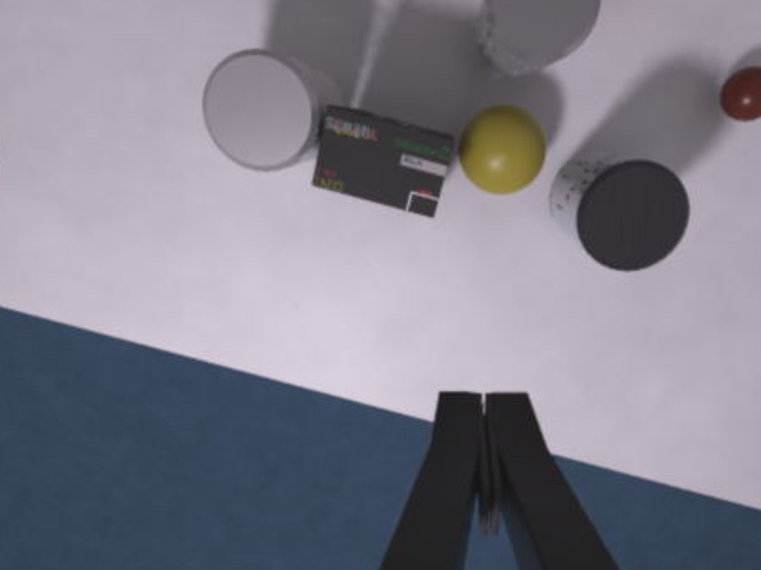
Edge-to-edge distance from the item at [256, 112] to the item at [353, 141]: 0.5 centimeters
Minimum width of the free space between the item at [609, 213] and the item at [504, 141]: 1.9 centimeters
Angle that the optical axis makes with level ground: 73°
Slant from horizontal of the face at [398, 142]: 0°
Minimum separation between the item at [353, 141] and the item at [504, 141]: 0.6 centimeters
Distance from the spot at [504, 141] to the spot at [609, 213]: 9.0 centimeters
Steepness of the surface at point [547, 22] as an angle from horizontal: 0°
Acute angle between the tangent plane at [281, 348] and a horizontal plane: 0°
